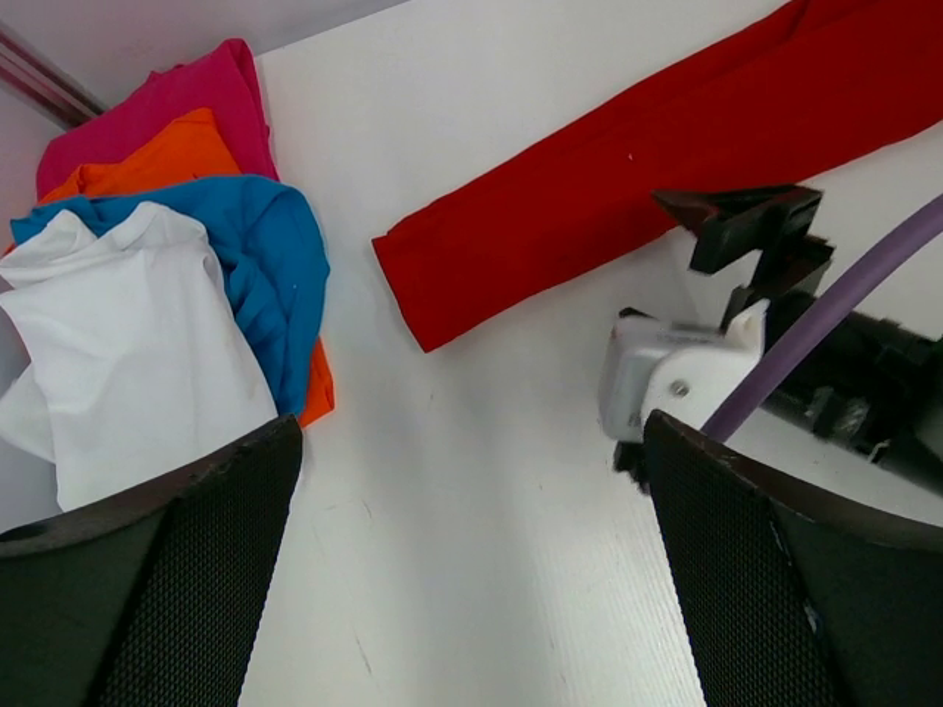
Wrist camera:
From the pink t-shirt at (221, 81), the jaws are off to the right as seen in the photo.
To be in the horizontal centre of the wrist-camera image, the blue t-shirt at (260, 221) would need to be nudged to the right.
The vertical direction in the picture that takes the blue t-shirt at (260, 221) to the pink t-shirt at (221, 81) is up.
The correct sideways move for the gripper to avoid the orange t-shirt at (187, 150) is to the right.
